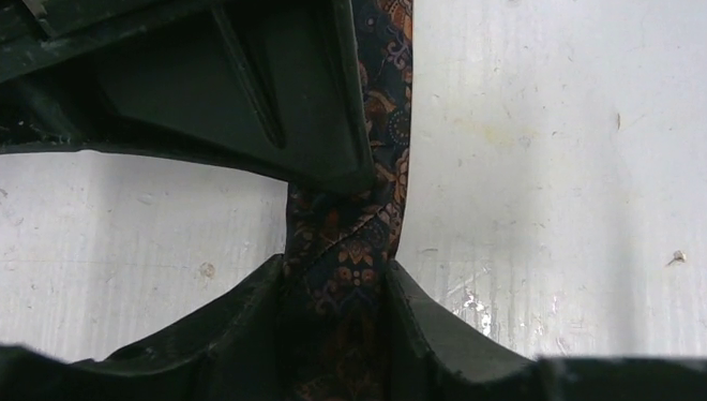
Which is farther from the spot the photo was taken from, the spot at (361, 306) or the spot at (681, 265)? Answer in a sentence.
Between the spot at (361, 306) and the spot at (681, 265), the more distant from the lens is the spot at (681, 265).
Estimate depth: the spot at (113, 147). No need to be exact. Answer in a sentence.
The range from the camera to the spot at (113, 147) is 99mm.
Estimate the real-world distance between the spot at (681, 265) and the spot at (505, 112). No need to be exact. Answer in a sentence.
The spot at (681, 265) and the spot at (505, 112) sit about 77mm from each other.
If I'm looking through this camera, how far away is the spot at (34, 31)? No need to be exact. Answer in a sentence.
In this image, the depth of the spot at (34, 31) is roughly 73mm.
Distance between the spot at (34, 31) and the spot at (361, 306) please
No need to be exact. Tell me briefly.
Straight-line distance, the spot at (34, 31) to the spot at (361, 306): 94mm.
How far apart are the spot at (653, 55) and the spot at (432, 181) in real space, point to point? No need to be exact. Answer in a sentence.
The direct distance between the spot at (653, 55) and the spot at (432, 181) works out to 93mm.
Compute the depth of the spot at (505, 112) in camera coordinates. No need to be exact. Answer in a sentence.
In camera coordinates, the spot at (505, 112) has a depth of 163mm.
